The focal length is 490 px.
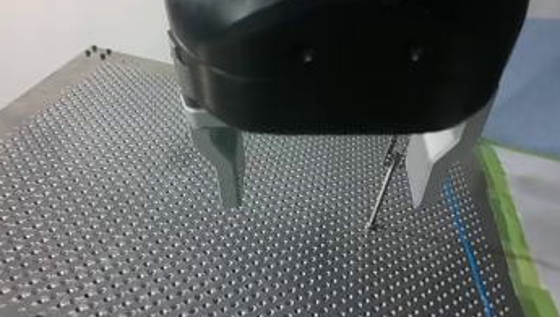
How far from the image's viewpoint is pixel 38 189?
0.640 meters

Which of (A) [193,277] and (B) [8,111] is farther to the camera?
(B) [8,111]

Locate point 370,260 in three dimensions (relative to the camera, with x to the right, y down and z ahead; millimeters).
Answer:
(119, 134, 641)

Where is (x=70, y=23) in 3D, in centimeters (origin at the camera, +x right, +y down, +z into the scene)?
(-62.8, -40.3, 151.7)

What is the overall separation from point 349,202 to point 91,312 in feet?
1.299

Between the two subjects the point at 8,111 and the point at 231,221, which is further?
the point at 8,111

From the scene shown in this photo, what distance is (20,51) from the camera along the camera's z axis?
1.582 meters

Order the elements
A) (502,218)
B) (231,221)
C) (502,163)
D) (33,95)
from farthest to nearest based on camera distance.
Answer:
(502,163), (33,95), (502,218), (231,221)

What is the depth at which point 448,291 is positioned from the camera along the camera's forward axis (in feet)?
2.023

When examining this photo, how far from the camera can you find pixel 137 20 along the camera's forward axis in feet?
4.878

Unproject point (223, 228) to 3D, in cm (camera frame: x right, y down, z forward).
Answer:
(-7.4, 9.1, 64.2)

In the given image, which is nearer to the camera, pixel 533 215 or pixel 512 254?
pixel 512 254

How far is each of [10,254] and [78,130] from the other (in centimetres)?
27.5

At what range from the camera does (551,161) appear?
1.006 meters

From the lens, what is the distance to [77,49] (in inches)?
61.34

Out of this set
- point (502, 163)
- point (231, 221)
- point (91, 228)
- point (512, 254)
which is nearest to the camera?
point (91, 228)

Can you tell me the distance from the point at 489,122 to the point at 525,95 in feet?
0.421

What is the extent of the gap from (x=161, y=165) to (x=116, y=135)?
10.1cm

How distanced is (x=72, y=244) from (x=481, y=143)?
0.796 m

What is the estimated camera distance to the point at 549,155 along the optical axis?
1036 millimetres

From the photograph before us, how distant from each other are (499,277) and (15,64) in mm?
1553

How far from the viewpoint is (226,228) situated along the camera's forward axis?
643mm

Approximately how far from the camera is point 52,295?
0.508 m
